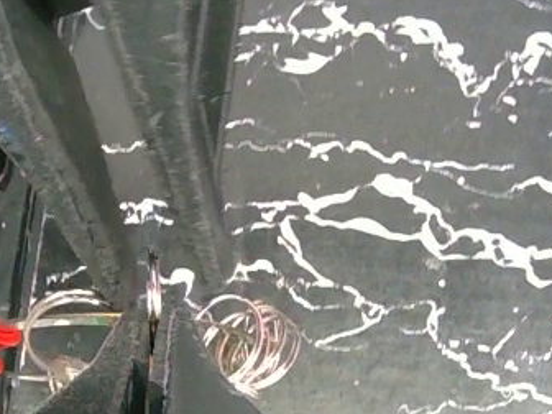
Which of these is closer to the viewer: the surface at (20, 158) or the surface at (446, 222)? surface at (20, 158)
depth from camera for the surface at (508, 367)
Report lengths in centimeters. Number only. 36.3
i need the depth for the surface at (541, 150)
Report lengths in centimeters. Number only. 41.7
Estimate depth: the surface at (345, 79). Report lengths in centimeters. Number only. 41.8
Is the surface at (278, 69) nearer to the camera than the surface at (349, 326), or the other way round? surface at (349, 326)
